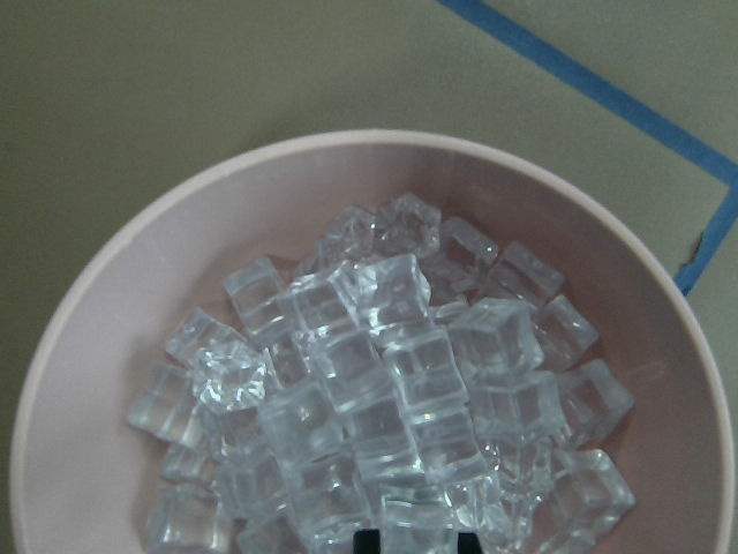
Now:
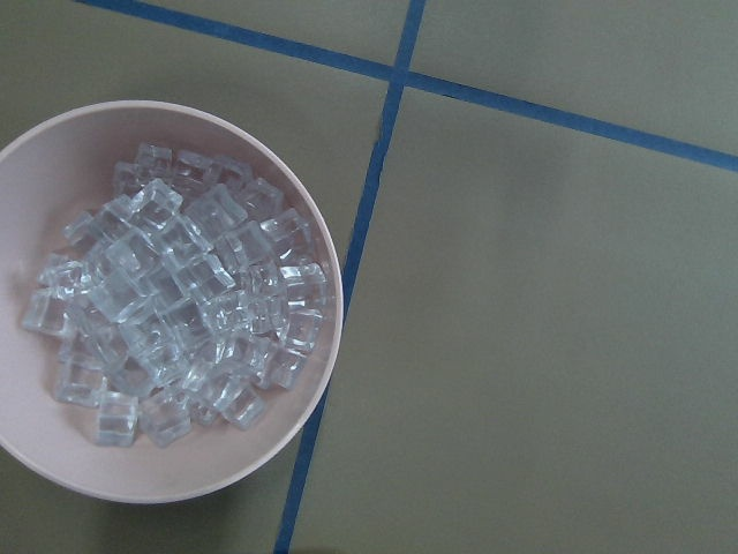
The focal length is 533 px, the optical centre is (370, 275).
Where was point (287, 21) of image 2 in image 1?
[620, 59]
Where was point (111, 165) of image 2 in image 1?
[339, 207]
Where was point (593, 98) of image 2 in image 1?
out of view
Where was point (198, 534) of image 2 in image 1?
out of view
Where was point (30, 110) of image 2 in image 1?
[210, 69]
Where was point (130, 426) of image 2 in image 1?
out of view
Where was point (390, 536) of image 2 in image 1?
out of view
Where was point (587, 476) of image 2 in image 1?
out of view
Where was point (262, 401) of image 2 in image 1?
out of view
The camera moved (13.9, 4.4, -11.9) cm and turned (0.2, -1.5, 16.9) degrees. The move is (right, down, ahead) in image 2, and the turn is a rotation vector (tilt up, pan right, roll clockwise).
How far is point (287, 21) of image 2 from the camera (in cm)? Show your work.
Match in image 1: (620, 59)
Lens distortion: small
With the camera's turn undone = (620, 59) rotated by (-0.2, 1.5, -16.9) degrees = (562, -7)
Parallax in x = 562 - 287 = 275 px
Pixels from centre = 562 - 370 = 192 px
Depth = (focal length · move right - pixels from centre · move ahead) / parallax = (533 · 13.9 - 192 · (-11.9)) / 275 = (7408.7 - (-2284.8)) / 275 = 9693.5 / 275 = 35.2 cm
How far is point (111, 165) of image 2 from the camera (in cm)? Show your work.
Match in image 1: (339, 207)
Lens distortion: small
With the camera's turn undone = (339, 207) rotated by (-0.2, 1.5, -16.9) degrees = (335, 219)
Parallax in x = 335 - 111 = 224 px
Pixels from centre = 335 - 370 = -35 px
Depth = (focal length · move right - pixels from centre · move ahead) / parallax = (533 · 13.9 - (-35) · (-11.9)) / 224 = (7408.7 - 416.5) / 224 = 6992.2 / 224 = 31.2 cm
